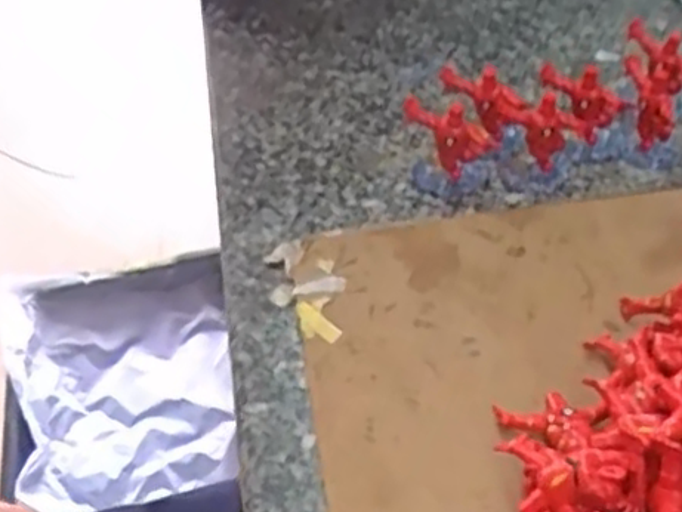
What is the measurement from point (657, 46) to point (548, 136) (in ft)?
0.306

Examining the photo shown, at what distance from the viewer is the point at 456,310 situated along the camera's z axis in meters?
0.394

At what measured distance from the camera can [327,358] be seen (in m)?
0.382

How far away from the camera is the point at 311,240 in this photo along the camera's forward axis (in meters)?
0.434

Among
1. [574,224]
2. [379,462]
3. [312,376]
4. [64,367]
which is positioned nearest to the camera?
[379,462]

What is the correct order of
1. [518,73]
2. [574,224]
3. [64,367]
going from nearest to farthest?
[574,224] → [518,73] → [64,367]

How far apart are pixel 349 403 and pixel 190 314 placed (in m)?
0.860

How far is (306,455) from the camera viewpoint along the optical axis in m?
0.353

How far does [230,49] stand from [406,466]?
0.341 meters

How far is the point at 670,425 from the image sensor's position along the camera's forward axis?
30.0 centimetres

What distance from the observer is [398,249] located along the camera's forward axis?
424 millimetres

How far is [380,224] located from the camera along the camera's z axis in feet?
1.464

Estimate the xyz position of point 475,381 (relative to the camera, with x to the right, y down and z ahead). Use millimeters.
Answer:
(55, 51, 366)

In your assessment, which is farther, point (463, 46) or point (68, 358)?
point (68, 358)

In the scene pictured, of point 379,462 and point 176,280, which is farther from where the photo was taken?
point 176,280

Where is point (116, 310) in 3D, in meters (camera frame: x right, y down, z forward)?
(-0.296, 0.071, 1.199)

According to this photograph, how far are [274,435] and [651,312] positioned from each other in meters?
0.164

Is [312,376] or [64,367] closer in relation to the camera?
[312,376]

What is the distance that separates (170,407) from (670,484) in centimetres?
87.8

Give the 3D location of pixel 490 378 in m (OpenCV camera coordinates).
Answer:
(0.061, 0.050, 0.368)

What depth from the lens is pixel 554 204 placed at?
1.441 feet

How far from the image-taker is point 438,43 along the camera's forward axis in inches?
22.73

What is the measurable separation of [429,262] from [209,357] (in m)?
0.780
